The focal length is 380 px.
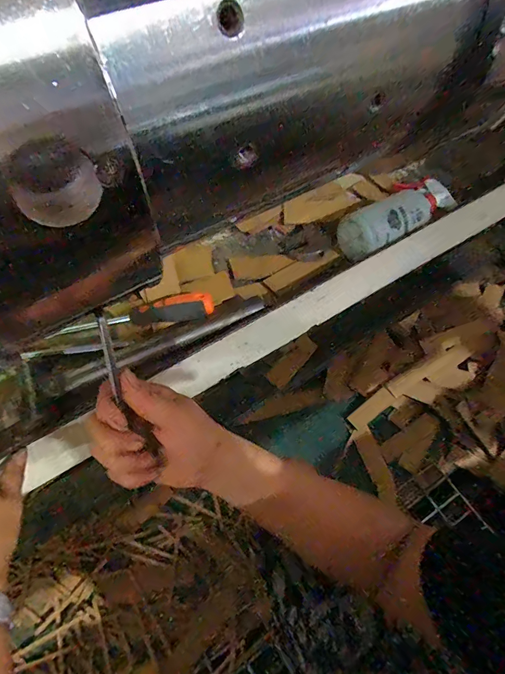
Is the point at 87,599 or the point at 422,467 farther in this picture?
the point at 422,467

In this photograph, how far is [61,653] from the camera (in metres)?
0.66

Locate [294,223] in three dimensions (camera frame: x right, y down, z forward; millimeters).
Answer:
(66, -176, 601)

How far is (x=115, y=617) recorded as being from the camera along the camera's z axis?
0.69 meters

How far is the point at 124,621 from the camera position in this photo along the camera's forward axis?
2.268 feet

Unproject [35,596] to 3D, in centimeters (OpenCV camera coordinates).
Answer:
(-39.9, 47.6, 70.0)

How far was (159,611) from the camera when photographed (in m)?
0.70

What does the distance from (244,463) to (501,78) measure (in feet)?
1.46

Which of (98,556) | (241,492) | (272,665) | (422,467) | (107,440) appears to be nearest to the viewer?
(107,440)

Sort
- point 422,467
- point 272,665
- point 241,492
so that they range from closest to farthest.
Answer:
point 241,492, point 272,665, point 422,467

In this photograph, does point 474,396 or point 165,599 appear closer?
point 165,599

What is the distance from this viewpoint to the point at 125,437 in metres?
0.29

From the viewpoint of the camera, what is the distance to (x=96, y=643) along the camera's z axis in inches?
26.43

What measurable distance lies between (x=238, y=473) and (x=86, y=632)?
0.60 m

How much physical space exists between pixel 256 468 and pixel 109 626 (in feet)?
1.94

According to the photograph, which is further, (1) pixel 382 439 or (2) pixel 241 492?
(1) pixel 382 439

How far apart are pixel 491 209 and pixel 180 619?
89.0cm

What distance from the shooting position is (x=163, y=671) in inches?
25.85

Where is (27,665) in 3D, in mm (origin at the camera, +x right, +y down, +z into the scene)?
(-382, 557, 646)

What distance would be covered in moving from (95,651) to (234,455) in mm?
615

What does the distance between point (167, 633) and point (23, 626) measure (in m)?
0.26

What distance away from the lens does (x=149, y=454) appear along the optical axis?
0.30m

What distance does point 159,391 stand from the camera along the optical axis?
0.30 meters
